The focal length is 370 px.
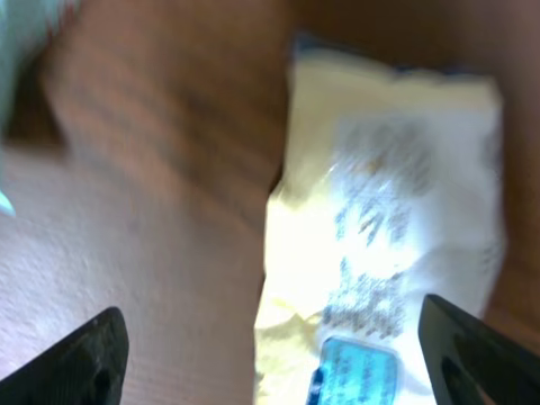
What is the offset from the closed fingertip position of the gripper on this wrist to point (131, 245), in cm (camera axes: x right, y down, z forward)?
(-6.3, -1.4, 7.4)

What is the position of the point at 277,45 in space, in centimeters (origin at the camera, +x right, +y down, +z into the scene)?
(0.3, -7.5, 17.4)

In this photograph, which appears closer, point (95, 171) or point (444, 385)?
point (444, 385)

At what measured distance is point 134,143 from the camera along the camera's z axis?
0.533 ft

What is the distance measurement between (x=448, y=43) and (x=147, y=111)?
165 mm

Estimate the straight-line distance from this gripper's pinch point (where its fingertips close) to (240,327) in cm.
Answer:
10.3

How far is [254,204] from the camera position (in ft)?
0.603

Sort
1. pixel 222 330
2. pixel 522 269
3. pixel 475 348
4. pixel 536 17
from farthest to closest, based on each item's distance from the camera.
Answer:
1. pixel 522 269
2. pixel 536 17
3. pixel 222 330
4. pixel 475 348

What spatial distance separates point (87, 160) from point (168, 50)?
0.198ft

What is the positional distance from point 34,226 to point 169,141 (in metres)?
0.069

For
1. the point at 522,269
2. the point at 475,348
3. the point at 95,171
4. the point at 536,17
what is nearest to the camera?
the point at 475,348

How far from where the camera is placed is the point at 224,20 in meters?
0.165

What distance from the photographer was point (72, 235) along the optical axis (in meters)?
0.161

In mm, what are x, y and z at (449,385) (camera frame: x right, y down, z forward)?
(41, 42, 83)

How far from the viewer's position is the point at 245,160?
0.179 meters

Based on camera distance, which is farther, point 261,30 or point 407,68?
point 407,68

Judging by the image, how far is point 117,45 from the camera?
15.4 centimetres

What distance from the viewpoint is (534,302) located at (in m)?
0.257

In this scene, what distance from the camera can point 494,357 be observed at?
6.4cm

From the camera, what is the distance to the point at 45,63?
14.7cm

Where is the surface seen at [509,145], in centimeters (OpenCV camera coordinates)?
(14.8, -3.5, 22.7)

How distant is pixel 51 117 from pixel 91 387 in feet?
0.408

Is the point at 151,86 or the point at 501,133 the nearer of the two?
the point at 151,86

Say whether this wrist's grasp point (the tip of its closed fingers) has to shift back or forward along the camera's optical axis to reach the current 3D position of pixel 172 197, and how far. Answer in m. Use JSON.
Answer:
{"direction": "forward", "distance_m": 0.076}

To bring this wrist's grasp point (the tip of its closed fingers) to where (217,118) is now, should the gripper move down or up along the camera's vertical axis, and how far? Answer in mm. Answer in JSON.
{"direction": "up", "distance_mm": 74}

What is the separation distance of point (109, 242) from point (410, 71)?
0.580 ft

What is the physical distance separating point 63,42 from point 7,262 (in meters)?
0.097
